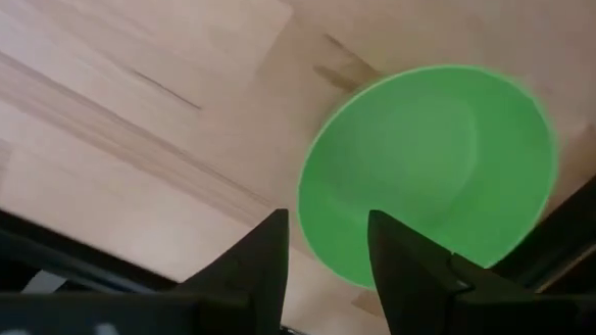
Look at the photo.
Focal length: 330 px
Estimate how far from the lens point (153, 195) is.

23.5 cm.

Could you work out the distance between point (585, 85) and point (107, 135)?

30.7 cm.

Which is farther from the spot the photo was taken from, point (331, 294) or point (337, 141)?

Point (331, 294).

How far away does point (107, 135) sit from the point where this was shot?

21.3 cm.

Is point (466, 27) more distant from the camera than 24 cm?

No.

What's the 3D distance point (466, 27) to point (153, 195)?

22.9 cm.

